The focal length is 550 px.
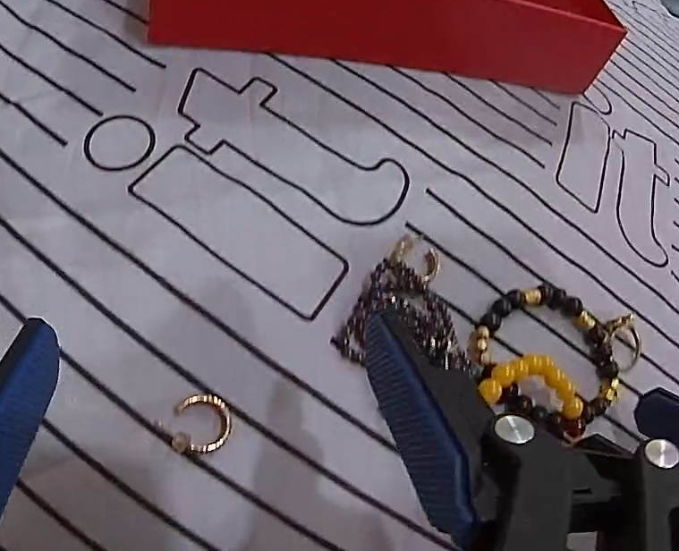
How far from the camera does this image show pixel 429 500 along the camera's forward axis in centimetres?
8.8

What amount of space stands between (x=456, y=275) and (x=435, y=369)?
10.5cm

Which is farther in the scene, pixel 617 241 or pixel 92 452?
pixel 617 241

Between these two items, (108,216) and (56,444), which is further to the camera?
(108,216)

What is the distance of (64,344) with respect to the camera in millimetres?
145

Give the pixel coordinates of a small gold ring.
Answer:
[204,421]

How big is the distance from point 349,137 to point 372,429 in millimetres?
113

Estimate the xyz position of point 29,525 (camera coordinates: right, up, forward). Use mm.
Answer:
(-77, -72, 121)

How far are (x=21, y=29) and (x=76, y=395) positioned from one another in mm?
159

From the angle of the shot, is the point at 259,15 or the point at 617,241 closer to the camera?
the point at 259,15

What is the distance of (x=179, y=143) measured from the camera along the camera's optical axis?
0.617 feet

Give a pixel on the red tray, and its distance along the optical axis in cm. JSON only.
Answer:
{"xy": [373, 27], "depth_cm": 21.7}

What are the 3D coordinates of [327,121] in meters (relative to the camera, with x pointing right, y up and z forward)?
(-0.004, 0.061, 0.215)

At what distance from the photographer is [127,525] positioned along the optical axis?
0.431 feet

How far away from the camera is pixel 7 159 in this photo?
161 millimetres

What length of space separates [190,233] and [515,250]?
5.06 inches

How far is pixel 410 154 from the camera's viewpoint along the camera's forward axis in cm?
22.1

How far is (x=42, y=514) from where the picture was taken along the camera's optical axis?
12.3 cm

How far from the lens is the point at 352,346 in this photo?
0.177 meters
